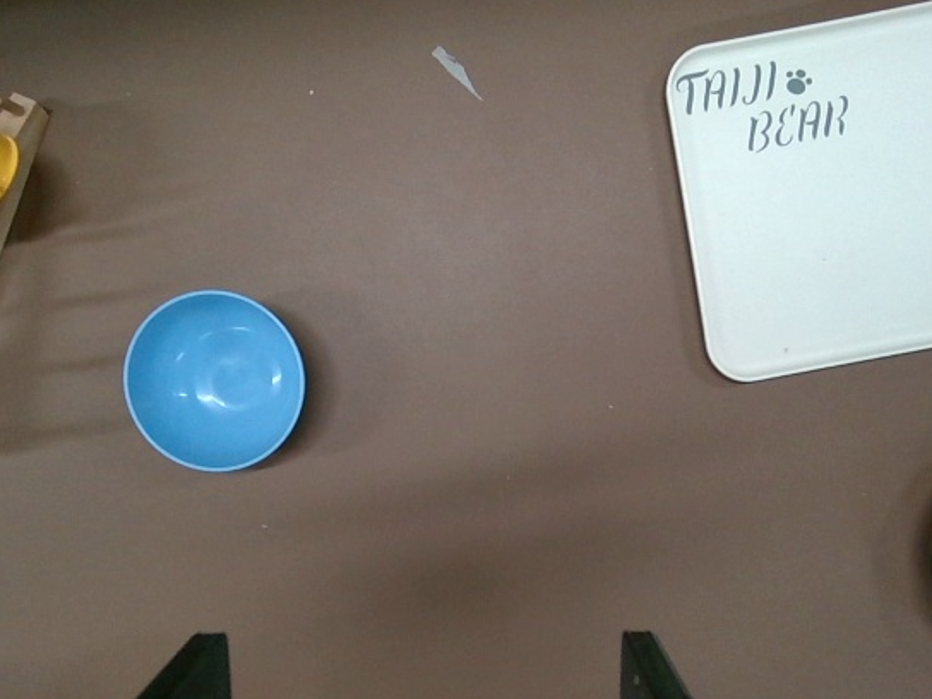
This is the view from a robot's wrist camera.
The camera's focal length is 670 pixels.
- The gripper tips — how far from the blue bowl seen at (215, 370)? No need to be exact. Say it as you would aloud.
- forty-one centimetres
